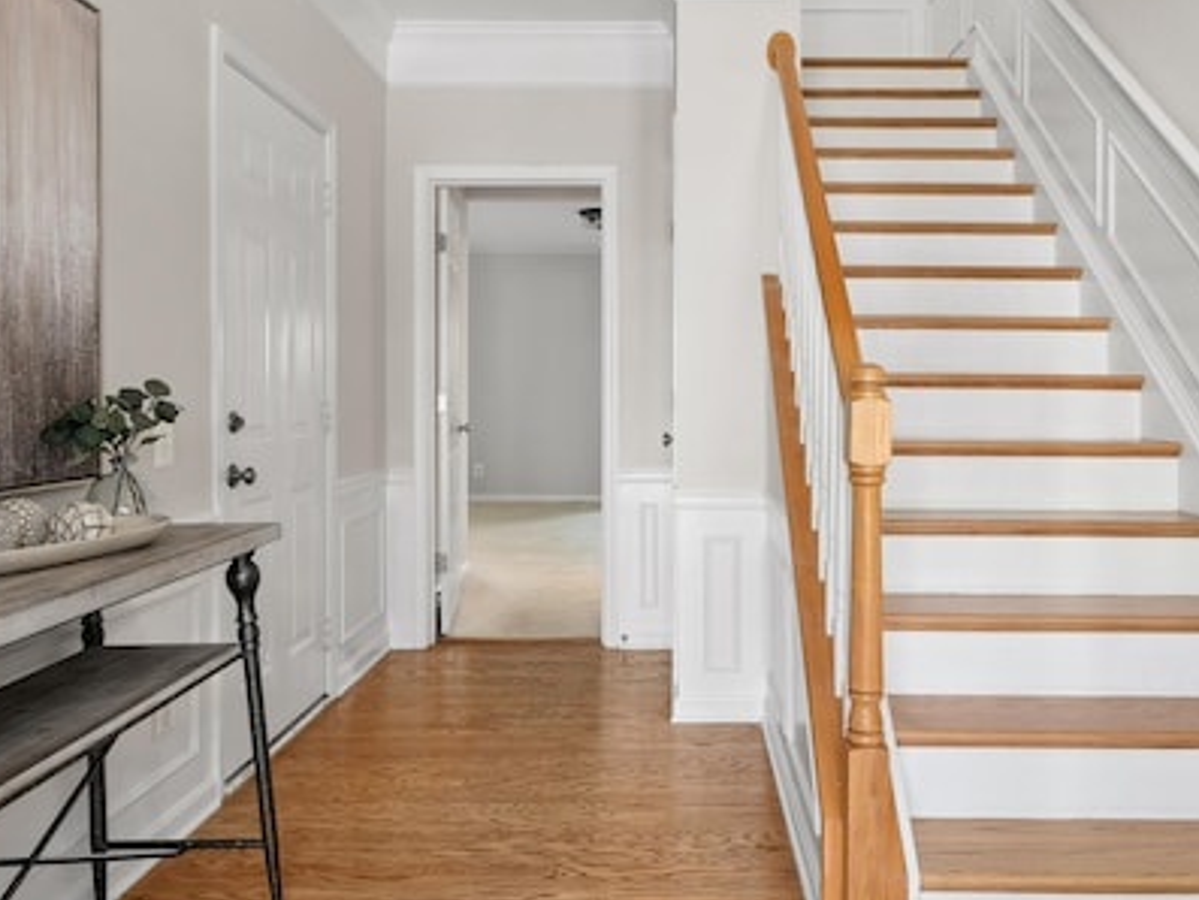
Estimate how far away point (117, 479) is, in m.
2.26
